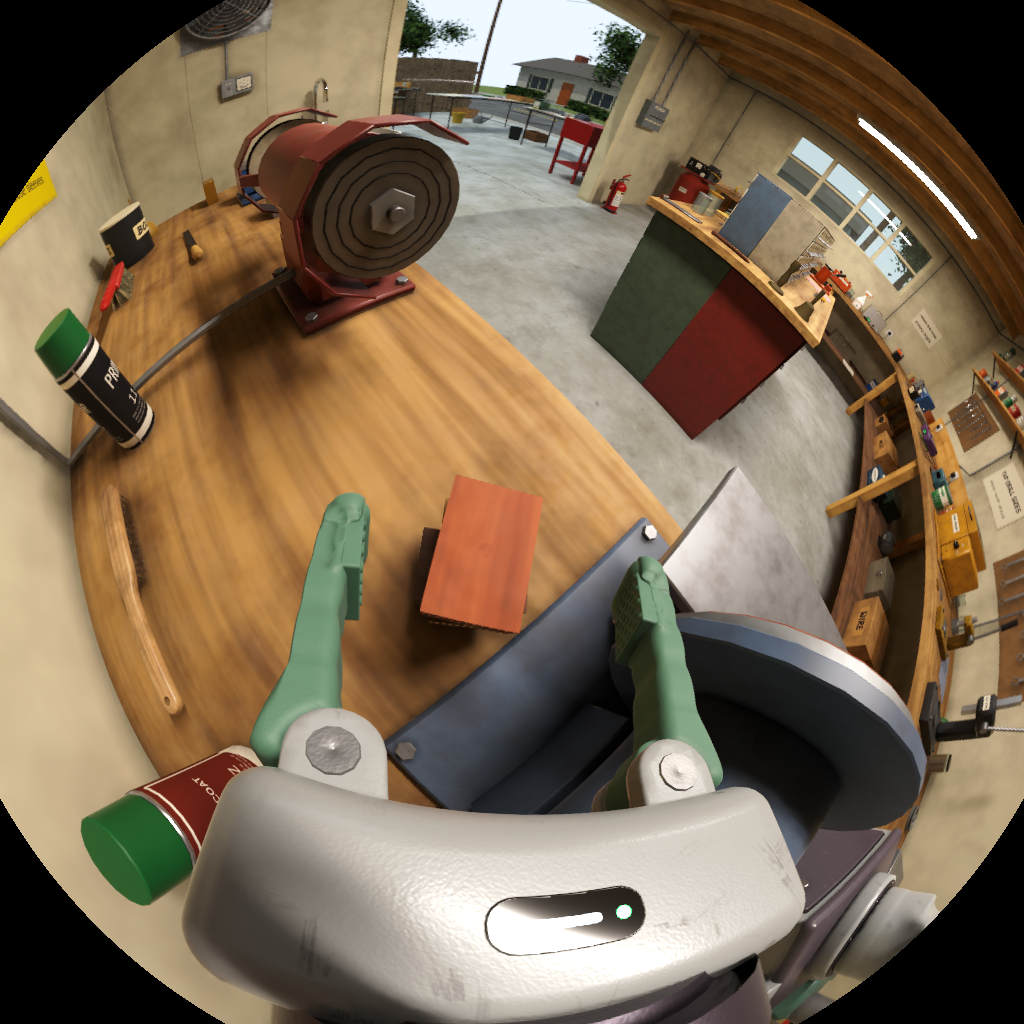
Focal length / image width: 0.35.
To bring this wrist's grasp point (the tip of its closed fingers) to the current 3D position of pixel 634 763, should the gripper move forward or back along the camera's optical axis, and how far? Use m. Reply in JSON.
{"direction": "back", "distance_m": 0.079}

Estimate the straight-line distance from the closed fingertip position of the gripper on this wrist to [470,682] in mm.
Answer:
183

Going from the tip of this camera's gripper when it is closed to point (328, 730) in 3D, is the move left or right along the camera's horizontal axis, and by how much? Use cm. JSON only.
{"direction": "left", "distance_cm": 2.6}

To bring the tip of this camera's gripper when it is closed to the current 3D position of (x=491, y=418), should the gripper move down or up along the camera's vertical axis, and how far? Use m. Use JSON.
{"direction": "up", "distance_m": 0.119}

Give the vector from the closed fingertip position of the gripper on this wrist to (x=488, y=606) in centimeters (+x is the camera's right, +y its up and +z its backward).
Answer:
(-0.9, -3.8, -6.9)

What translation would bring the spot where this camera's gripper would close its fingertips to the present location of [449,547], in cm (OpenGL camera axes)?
(-3.3, -0.4, -7.7)

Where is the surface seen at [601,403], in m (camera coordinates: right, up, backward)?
(0.426, 0.516, -1.594)

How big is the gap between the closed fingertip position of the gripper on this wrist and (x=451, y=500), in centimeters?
9.7

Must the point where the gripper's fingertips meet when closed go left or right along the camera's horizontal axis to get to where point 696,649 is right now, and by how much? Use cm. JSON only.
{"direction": "right", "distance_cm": 9.1}

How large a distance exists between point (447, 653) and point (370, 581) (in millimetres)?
92

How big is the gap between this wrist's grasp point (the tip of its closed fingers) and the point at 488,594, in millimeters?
79

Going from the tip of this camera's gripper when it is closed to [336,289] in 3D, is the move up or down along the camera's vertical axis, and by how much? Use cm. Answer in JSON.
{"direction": "up", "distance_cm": 22.5}

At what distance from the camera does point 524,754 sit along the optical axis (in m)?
0.253

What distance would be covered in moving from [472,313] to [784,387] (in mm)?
3051

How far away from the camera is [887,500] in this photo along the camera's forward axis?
1.523 meters

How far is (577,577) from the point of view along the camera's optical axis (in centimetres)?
33.4

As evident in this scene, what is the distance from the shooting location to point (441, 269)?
1743mm

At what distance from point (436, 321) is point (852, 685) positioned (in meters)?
0.514

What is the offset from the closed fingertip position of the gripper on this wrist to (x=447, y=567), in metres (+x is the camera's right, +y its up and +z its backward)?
(-0.034, -0.015, -0.072)

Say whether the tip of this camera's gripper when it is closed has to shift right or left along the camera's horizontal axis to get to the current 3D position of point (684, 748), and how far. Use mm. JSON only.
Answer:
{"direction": "right", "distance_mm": 41}
